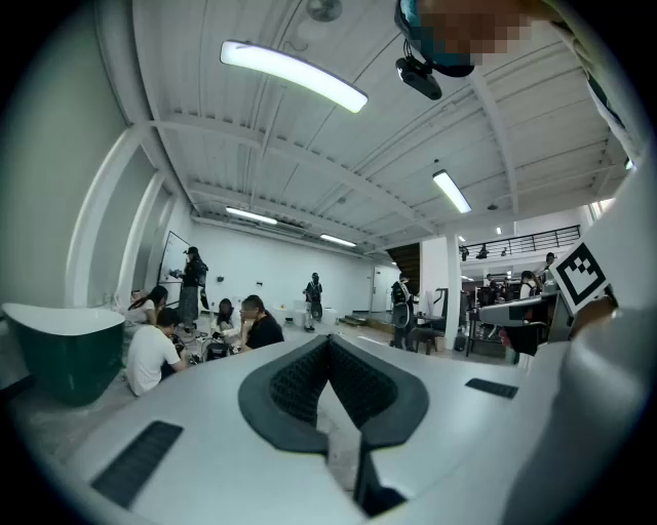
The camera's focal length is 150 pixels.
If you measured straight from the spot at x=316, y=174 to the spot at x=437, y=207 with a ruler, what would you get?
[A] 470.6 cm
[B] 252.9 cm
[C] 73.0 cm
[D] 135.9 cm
[B] 252.9 cm
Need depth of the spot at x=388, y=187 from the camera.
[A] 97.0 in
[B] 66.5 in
[A] 97.0 in
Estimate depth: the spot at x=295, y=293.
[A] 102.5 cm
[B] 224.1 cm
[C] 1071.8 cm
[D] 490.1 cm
[D] 490.1 cm
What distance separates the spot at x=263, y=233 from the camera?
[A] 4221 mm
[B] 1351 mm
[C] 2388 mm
[A] 4221 mm
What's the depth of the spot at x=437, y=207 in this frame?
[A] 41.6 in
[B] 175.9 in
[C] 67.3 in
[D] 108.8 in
[D] 108.8 in
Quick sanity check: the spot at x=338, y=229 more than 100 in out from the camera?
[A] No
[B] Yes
[B] Yes
